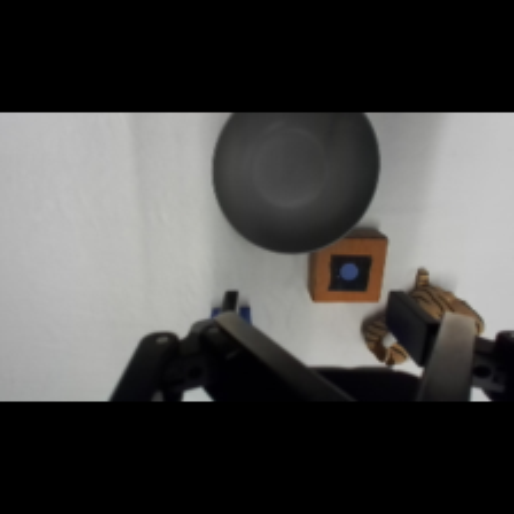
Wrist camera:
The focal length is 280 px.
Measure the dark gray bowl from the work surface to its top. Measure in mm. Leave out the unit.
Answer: 56
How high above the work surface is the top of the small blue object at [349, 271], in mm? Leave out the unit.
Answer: 37
